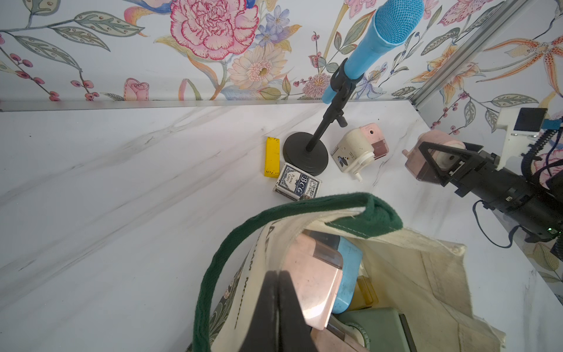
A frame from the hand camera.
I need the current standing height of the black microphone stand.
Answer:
~7.2 in
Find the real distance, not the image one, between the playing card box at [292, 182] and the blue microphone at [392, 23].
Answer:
~10.7 in
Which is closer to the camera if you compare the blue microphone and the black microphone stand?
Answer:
The blue microphone
